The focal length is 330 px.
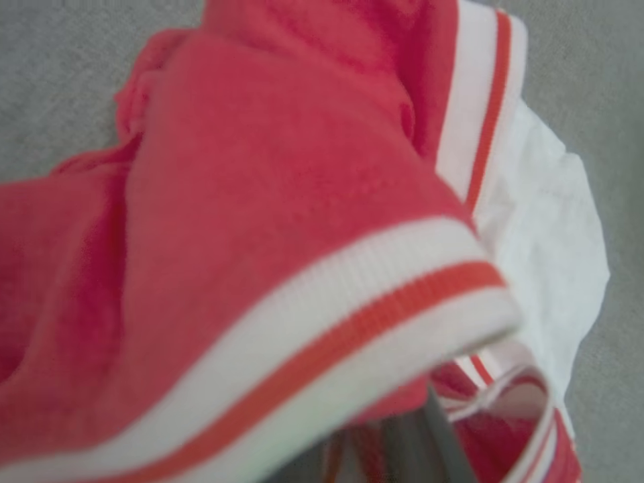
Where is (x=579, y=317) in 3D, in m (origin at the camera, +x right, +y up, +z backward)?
(0.116, -0.035, -0.137)

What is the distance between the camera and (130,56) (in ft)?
0.344

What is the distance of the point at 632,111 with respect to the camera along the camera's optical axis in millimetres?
163

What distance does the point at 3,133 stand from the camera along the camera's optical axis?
96mm

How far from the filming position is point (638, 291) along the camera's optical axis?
0.149 meters

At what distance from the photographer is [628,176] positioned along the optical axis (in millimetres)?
156

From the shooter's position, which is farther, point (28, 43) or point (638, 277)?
point (638, 277)

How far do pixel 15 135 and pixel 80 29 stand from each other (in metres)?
0.038

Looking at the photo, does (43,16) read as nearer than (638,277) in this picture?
Yes

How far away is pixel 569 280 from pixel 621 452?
0.084 metres

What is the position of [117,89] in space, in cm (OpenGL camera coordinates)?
(-6.2, 4.6, -10.3)

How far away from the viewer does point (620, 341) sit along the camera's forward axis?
14.1cm

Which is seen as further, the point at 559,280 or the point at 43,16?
the point at 559,280

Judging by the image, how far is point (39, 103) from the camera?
98mm

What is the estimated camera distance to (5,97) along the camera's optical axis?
97mm

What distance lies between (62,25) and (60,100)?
2.6 centimetres

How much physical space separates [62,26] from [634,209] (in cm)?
25.6

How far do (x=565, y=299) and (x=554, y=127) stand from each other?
8.4cm

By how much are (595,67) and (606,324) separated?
0.136m

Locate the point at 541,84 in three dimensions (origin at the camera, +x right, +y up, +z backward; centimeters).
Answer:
(10.7, 7.7, -14.8)

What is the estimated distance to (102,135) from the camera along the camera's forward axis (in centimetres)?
10.0
